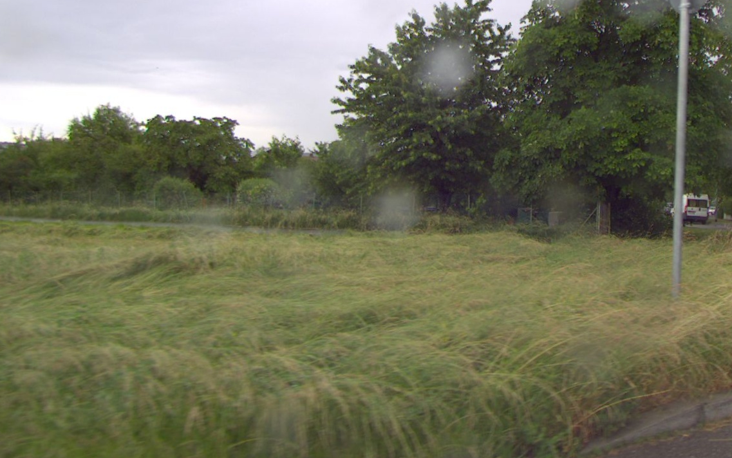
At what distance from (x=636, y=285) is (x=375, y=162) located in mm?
18261

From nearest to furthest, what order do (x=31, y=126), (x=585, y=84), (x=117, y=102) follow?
(x=585, y=84)
(x=117, y=102)
(x=31, y=126)

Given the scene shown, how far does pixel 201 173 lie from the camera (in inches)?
2107

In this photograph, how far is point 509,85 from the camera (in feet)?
69.7

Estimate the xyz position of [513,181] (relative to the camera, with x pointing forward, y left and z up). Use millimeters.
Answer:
(21191, -5049, 1542)

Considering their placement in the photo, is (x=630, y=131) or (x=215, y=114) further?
(x=215, y=114)

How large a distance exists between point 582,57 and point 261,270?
1406 cm

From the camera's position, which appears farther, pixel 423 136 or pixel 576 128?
pixel 423 136

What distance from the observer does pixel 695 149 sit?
18131 millimetres

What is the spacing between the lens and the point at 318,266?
9104 millimetres

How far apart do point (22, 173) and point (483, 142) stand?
35.2m

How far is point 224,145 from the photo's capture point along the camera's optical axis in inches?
1856

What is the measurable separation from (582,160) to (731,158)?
8321mm

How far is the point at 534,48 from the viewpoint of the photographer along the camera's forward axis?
763 inches

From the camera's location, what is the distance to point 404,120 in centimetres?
2251

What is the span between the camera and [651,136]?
17463 millimetres

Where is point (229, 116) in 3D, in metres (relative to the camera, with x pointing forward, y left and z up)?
(50.74, 10.40, 8.46)

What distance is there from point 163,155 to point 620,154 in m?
35.4

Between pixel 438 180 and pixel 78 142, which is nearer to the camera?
pixel 438 180

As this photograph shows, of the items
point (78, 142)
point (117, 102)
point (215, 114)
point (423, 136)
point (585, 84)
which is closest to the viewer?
point (585, 84)

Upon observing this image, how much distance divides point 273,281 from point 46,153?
163ft

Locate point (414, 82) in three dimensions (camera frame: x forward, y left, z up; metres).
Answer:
(22.17, -1.72, 5.00)

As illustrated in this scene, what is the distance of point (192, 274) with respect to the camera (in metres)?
8.46
